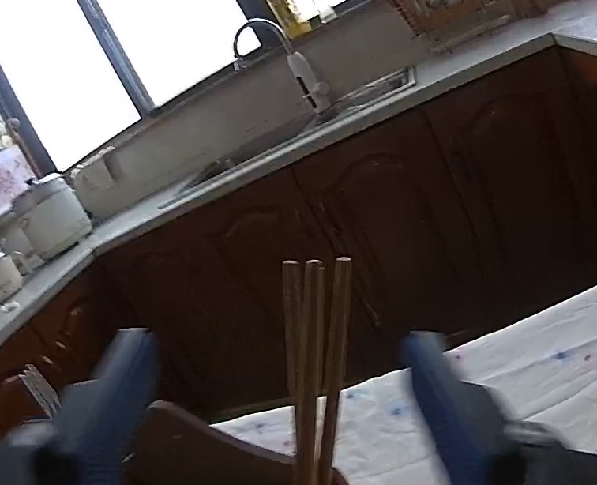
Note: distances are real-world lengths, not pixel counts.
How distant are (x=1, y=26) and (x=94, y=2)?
0.575 meters

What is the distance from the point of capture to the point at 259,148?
4.911 feet

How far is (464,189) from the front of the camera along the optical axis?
1.075m

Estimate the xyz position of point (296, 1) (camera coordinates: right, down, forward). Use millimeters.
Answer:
(0, -797, 1480)

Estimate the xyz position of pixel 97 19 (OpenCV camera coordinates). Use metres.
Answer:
(-0.835, -0.925, 1.752)

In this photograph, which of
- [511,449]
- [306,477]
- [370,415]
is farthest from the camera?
[370,415]

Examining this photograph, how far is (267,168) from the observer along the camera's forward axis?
1.140 m

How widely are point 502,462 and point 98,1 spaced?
2146 mm

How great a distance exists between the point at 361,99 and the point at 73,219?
1.108 m

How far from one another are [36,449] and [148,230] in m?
1.269

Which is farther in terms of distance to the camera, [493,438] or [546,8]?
[546,8]

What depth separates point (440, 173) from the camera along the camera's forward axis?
1.068 m

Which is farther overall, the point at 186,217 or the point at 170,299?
the point at 170,299

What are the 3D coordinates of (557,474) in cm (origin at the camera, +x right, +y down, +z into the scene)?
(4.3, 3.9, 6.6)

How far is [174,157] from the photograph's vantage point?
178.8 centimetres

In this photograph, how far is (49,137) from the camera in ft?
6.753

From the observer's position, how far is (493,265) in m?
1.150

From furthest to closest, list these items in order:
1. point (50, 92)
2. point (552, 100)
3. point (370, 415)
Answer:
point (50, 92)
point (552, 100)
point (370, 415)

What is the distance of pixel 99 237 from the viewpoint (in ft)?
4.938

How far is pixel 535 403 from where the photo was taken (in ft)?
0.982

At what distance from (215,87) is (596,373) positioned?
1.574m

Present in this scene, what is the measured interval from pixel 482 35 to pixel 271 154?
68.1 cm

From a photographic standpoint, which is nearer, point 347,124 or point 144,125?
point 347,124
